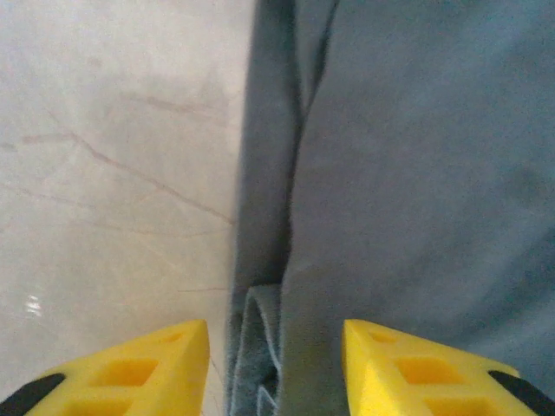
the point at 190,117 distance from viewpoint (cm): 8.3
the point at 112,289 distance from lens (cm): 8.7
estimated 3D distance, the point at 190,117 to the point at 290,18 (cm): 3.5
